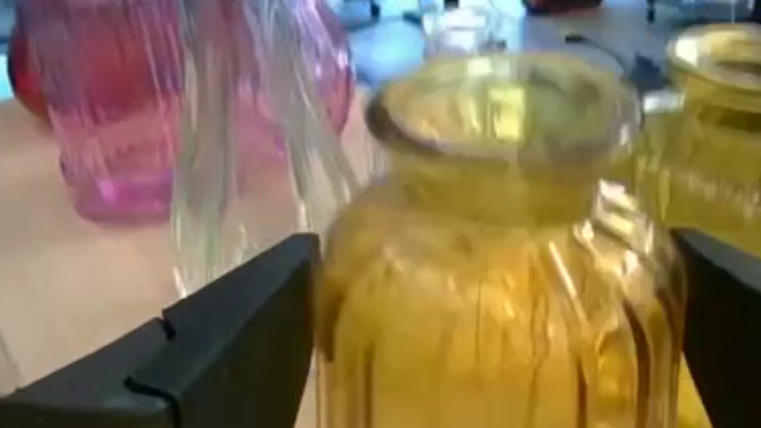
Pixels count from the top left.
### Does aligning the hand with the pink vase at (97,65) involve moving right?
No.

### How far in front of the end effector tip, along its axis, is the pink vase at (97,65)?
Only counting the approach direction, the pink vase at (97,65) is forward of the fingertip plane by 0.128 m.

